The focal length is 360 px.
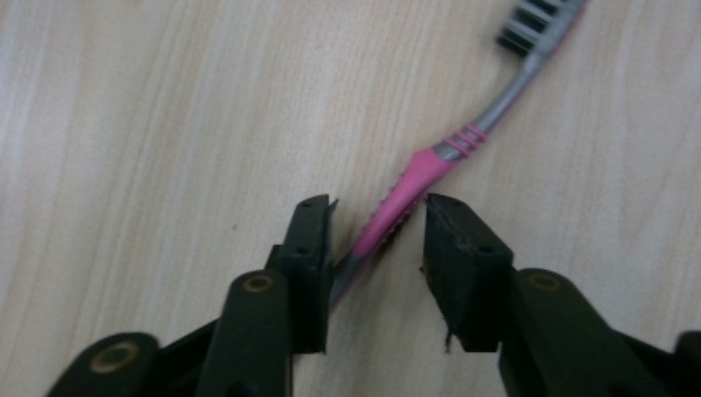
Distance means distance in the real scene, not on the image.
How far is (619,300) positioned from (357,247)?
0.263 feet

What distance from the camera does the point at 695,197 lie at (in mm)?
106

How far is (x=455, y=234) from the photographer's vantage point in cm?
7.6

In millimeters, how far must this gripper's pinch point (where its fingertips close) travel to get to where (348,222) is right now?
11

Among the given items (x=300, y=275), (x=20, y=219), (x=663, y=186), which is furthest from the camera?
(x=20, y=219)

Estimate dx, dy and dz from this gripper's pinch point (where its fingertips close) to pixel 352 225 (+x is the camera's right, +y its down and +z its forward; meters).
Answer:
(-0.009, 0.001, 0.002)

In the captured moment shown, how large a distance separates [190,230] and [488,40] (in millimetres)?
116

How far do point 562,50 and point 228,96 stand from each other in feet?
0.36

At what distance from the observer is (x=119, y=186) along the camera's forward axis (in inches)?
4.90

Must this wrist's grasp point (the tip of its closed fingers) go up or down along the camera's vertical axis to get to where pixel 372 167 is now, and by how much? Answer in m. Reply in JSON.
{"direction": "up", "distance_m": 0.017}

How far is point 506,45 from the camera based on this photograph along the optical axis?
113 millimetres

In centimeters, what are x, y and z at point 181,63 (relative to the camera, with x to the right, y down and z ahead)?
(-5.9, -4.7, 12.5)

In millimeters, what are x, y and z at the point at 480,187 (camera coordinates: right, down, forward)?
(41, -3, 112)

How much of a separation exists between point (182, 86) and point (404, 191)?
8.7 cm

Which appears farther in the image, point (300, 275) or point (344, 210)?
point (344, 210)

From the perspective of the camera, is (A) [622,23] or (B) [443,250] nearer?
(B) [443,250]

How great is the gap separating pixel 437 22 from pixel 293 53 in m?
0.05

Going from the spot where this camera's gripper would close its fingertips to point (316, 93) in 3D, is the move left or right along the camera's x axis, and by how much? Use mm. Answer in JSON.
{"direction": "left", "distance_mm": 21}

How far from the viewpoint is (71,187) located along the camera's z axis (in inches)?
4.97

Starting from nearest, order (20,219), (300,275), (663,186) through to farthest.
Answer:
(300,275)
(663,186)
(20,219)

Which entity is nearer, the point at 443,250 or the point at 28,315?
the point at 443,250

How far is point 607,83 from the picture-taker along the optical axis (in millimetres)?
110

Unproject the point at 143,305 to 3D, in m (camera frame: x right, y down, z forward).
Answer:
(-0.071, 0.036, 0.121)

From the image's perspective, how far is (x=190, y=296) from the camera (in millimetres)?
119

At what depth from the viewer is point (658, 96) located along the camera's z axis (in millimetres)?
109

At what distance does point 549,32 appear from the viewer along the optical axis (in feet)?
0.35

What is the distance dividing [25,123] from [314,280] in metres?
0.13
